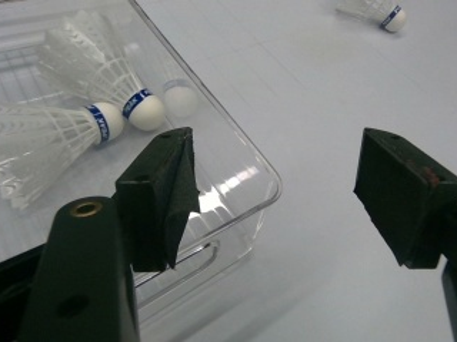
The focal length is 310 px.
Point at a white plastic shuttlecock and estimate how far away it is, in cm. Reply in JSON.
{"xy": [30, 138], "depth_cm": 16.3}
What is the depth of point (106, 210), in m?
0.074
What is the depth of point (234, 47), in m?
0.308
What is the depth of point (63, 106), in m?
0.232
